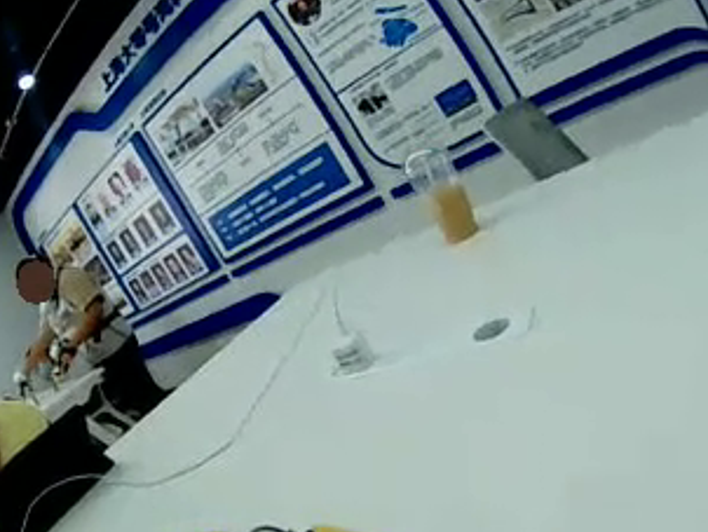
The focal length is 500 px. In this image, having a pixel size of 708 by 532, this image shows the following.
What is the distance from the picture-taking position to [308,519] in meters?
0.349

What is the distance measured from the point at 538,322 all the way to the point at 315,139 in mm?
2146

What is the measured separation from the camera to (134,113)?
286.1 cm

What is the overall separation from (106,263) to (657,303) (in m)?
4.020

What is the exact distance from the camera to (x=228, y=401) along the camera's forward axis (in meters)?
0.714

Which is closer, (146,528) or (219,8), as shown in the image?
(146,528)

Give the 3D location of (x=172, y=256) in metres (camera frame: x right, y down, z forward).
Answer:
(-1.266, -0.075, 3.292)

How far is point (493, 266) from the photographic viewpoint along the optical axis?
0.675 m

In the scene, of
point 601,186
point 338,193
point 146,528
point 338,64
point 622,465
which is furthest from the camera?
point 338,193

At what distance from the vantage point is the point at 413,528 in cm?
28.7

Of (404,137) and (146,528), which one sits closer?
(146,528)

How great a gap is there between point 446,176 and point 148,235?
2932mm

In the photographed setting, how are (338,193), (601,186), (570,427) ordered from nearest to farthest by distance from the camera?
(570,427), (601,186), (338,193)

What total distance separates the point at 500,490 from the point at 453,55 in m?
2.039

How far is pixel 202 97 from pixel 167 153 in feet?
1.627

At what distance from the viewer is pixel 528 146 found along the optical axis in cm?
113.3

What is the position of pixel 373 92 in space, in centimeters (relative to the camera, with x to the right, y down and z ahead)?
(11.2, -81.3, 222.1)

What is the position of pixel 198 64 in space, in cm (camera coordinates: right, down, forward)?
(-83.6, -115.3, 251.6)

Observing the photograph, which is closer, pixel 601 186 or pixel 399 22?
pixel 601 186

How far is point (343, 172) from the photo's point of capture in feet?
8.133

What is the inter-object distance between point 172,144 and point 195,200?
39.1cm

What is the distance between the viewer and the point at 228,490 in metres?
0.448

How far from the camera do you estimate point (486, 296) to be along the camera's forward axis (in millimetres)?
592
